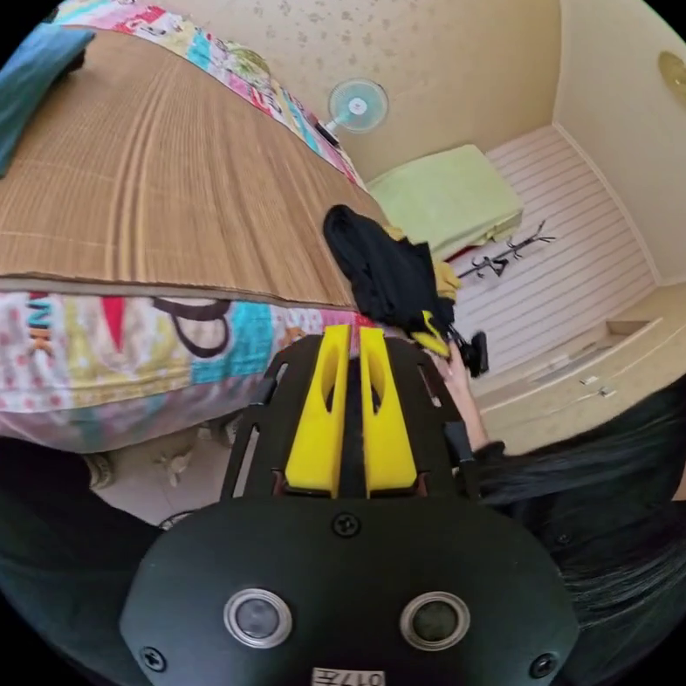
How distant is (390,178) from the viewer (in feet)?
7.028

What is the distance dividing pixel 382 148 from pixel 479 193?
102.6 centimetres

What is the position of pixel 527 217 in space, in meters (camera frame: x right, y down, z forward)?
(1.955, -1.324, 1.952)

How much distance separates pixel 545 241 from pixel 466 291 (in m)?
1.060

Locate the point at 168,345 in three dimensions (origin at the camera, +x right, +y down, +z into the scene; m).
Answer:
(-0.161, 0.003, 0.195)

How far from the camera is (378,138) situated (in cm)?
167.0

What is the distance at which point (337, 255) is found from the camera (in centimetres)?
54.8

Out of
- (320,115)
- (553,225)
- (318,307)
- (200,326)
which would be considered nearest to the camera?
(200,326)

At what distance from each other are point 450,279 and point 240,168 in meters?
0.737

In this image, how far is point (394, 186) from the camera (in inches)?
84.30

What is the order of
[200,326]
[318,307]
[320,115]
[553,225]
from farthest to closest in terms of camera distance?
1. [553,225]
2. [320,115]
3. [318,307]
4. [200,326]

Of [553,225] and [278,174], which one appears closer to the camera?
[278,174]

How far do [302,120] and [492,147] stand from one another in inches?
93.82

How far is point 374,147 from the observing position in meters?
1.757

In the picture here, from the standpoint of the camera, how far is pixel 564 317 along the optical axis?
6.215ft

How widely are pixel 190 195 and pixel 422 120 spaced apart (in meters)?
2.353

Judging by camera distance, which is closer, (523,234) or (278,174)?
(278,174)

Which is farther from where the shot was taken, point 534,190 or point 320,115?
point 534,190

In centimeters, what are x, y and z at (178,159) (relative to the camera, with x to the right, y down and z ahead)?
(-24.4, -26.1, 25.0)

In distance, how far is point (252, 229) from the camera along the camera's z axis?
341mm

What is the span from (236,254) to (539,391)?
1896 millimetres

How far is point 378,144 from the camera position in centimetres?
173.8

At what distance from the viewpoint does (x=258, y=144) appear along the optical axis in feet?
1.609
